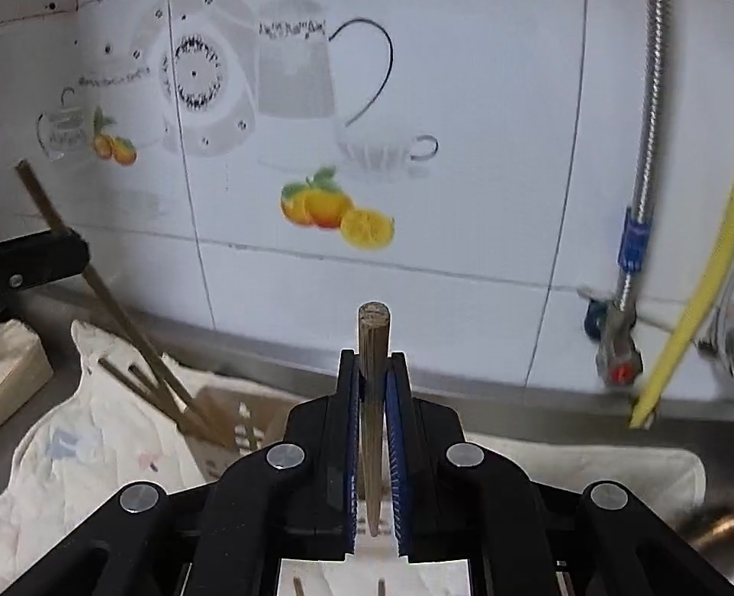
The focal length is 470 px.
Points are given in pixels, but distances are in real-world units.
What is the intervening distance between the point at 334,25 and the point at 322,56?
26 millimetres

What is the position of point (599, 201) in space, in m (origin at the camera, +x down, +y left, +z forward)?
(-0.069, -0.173, 0.314)

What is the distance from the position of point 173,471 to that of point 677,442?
1.740 ft

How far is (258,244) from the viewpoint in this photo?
424 millimetres

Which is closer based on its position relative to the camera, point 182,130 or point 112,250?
point 182,130

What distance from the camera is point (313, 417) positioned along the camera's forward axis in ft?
0.318

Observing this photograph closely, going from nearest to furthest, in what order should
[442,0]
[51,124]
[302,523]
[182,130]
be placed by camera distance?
[302,523] → [442,0] → [182,130] → [51,124]

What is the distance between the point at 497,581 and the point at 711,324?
39.9 centimetres

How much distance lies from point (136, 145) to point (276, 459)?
1.384ft

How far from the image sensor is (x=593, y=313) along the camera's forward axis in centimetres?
35.6

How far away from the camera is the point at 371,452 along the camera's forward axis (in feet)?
0.422

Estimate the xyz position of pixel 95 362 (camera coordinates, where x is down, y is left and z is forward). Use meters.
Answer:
(0.093, 0.354, 0.541)

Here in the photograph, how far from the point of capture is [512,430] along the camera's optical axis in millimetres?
426

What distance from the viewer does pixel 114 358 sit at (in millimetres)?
511

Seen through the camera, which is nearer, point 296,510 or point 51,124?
point 296,510

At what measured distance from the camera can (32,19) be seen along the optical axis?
28.9 centimetres

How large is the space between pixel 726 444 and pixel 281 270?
498 mm

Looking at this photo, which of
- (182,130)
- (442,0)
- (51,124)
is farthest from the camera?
(51,124)

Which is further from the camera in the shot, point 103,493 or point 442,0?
point 103,493

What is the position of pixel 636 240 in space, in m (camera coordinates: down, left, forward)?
(-0.036, -0.186, 0.284)

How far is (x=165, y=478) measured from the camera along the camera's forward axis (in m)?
0.454

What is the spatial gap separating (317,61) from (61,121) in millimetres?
318

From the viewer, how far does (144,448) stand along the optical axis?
483 mm
